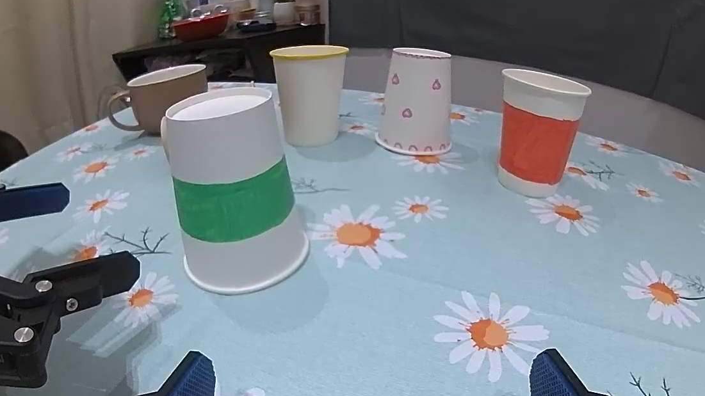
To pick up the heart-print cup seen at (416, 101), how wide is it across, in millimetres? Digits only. 61
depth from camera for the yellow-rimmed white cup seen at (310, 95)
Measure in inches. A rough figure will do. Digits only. 13
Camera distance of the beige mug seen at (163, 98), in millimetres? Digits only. 370
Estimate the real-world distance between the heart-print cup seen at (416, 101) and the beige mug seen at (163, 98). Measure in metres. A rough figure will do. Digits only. 0.27
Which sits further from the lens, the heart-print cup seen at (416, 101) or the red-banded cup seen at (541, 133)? heart-print cup
